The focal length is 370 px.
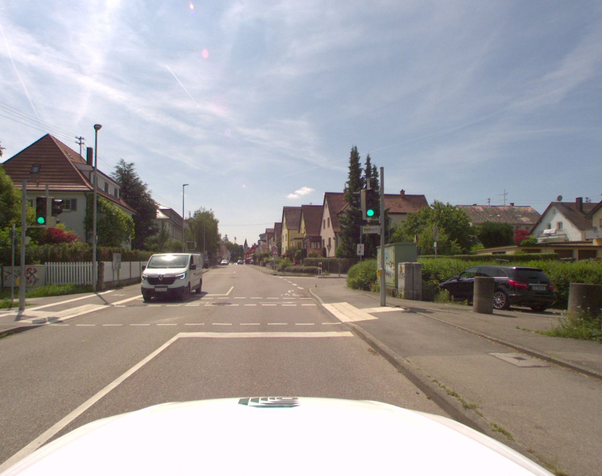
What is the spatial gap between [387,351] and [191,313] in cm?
723

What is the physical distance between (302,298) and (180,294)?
5279 mm

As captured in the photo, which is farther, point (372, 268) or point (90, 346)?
point (372, 268)

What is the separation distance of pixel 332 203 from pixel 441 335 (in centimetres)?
4570

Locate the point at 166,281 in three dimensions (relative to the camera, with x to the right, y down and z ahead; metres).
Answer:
(-5.51, 1.76, 14.32)

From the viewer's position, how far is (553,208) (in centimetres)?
6217

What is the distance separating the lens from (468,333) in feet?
23.7

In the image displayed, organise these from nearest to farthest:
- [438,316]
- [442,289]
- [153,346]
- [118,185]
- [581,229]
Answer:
1. [153,346]
2. [438,316]
3. [442,289]
4. [118,185]
5. [581,229]

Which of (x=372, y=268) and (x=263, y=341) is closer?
(x=263, y=341)

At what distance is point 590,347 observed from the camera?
6120mm

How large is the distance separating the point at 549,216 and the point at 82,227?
66320 mm

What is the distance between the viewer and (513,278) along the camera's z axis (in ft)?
42.1

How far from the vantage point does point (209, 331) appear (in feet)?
26.6

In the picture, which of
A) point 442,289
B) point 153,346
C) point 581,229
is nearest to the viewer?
point 153,346

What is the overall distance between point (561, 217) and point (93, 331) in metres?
68.7

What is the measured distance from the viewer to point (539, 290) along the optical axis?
12580 millimetres

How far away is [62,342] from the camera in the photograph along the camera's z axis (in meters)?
7.02

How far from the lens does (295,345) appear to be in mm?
6801

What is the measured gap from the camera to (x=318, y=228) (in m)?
66.6

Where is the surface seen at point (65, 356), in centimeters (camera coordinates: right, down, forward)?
(-407, 200, 581)

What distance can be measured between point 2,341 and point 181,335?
373 centimetres

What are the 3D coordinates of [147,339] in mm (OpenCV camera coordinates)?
(-3257, 2098, 7299)
